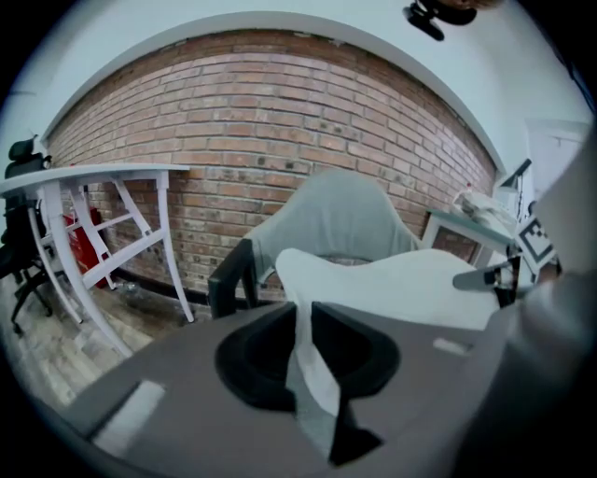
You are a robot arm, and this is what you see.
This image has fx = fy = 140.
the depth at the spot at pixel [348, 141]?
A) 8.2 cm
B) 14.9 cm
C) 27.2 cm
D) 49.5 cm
D) 49.5 cm
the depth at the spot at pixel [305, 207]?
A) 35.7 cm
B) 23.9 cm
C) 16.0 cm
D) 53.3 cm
A) 35.7 cm
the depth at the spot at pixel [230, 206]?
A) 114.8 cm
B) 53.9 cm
B) 53.9 cm
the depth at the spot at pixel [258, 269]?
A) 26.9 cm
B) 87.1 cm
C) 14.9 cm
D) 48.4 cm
A) 26.9 cm
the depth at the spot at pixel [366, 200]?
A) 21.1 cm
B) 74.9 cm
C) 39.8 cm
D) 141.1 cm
C) 39.8 cm
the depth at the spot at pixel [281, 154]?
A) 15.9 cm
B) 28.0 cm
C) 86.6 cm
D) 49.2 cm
D) 49.2 cm
